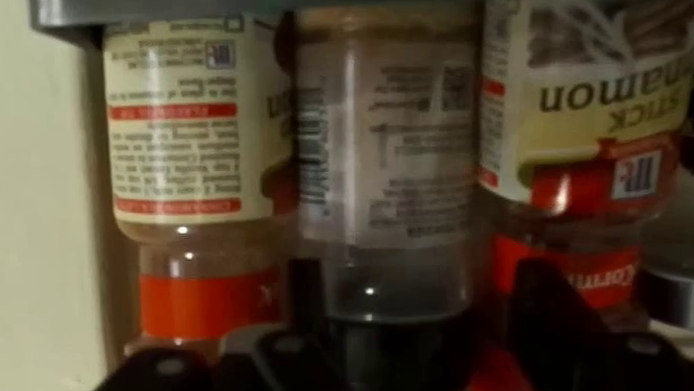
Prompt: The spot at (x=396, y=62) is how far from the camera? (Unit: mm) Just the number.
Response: 169

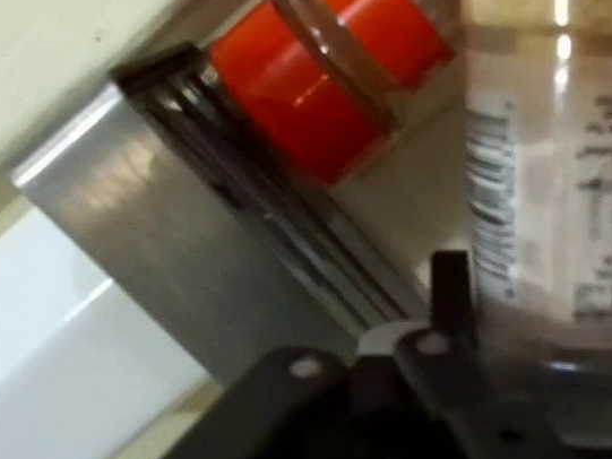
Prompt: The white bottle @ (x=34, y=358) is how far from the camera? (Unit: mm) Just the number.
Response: 192

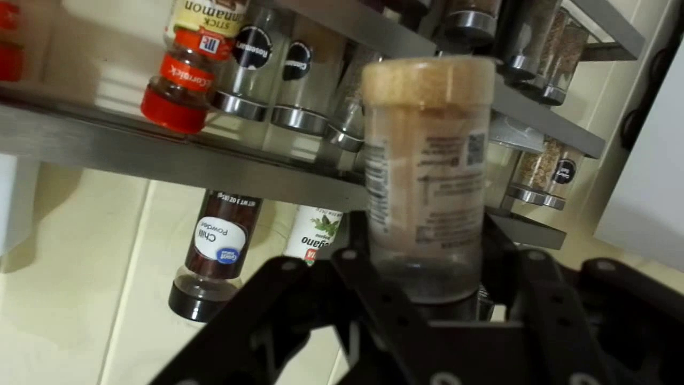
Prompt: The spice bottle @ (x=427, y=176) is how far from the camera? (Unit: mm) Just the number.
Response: 123

